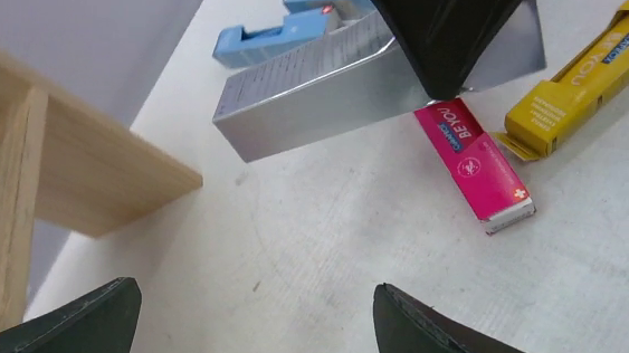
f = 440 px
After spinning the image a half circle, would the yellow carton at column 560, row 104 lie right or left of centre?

left

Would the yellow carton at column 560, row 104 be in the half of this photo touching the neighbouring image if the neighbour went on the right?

yes

